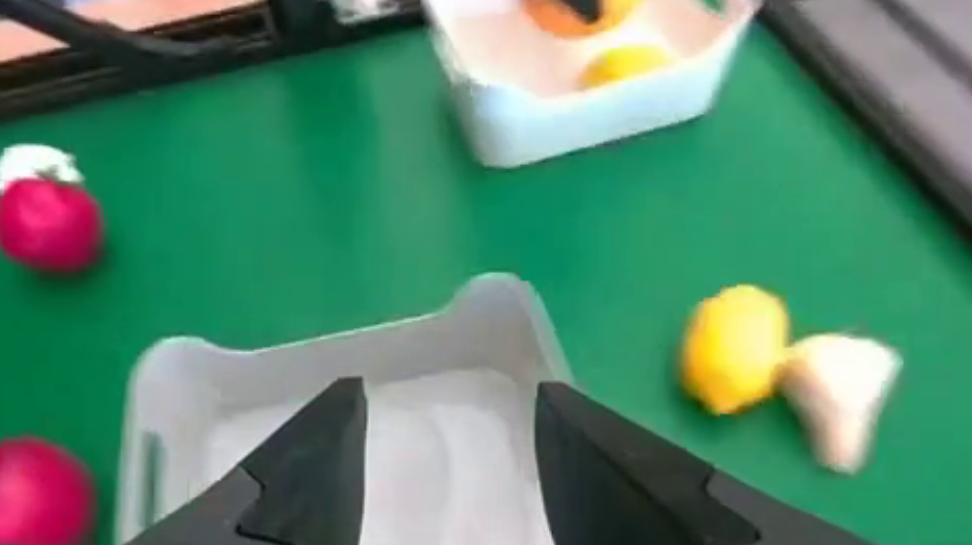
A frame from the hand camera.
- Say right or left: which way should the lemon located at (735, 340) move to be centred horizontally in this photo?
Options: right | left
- left
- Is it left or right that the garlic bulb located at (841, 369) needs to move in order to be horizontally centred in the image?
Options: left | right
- left
